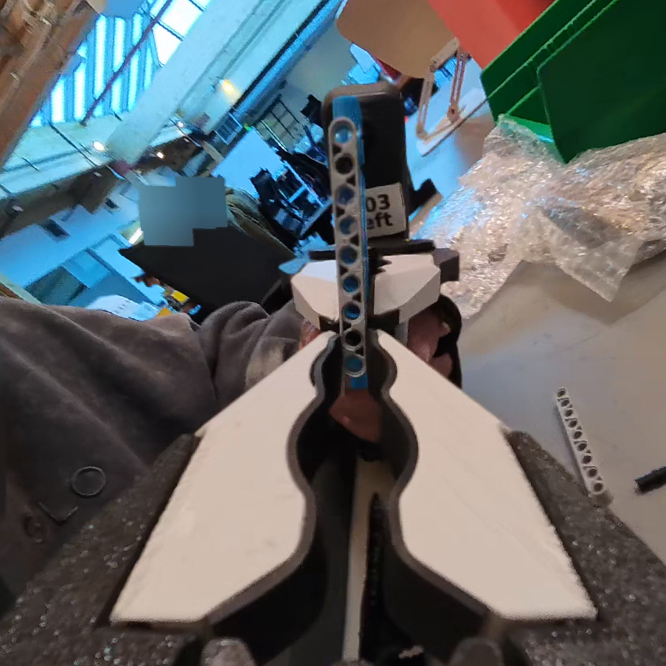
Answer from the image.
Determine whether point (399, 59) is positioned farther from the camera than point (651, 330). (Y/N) Y
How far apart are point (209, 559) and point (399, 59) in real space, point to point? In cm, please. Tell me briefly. Somewhere around 127.2 centimeters.
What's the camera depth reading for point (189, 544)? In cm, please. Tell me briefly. Roughly 7.1 centimeters.
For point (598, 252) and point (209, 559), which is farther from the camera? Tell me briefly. Probably point (598, 252).
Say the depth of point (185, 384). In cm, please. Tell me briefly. 41.0 centimeters from the camera.
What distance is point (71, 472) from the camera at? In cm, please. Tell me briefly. Roughly 34.3 centimeters from the viewpoint.
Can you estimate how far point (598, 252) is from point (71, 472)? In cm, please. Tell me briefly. It comes to 36.9 centimeters.
